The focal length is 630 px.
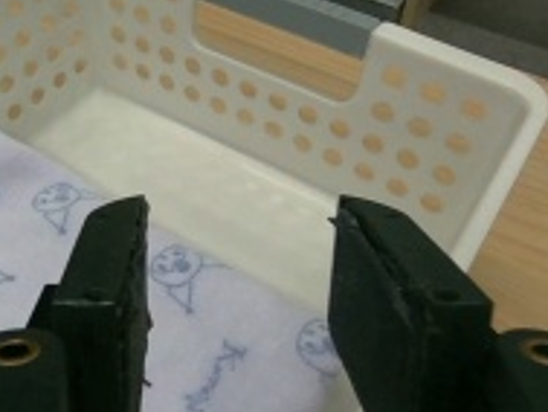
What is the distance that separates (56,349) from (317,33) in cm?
19.7

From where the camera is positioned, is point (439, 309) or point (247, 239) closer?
point (439, 309)

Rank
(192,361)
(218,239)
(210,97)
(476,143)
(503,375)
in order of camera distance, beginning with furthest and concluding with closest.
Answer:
(210,97) → (218,239) → (476,143) → (192,361) → (503,375)

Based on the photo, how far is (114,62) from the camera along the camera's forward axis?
0.306m

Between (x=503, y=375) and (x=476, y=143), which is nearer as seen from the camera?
(x=503, y=375)

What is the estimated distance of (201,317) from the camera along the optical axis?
8.02 inches

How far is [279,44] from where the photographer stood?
1.196 ft

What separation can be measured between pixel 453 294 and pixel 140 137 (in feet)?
0.794

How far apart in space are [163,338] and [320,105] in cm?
11.5

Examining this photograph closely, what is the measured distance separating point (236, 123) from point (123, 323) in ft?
0.720

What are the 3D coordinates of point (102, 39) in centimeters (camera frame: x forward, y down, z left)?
(29.9, -8.1, 8.4)

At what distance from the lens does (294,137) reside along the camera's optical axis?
275 millimetres

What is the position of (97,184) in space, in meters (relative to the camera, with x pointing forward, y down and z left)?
(0.276, -0.010, 0.080)

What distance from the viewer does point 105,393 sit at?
0.242ft

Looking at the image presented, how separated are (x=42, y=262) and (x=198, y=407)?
7.8 cm

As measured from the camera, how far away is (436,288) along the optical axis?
77 millimetres

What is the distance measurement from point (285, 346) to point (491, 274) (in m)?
0.113

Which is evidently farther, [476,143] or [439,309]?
[476,143]

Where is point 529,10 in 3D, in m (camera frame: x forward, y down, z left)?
(1.498, -0.438, -0.563)

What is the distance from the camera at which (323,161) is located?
0.898ft

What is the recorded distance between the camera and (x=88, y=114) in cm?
30.7

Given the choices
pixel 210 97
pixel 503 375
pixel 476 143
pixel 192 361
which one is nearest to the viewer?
pixel 503 375

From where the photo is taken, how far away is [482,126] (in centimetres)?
22.8
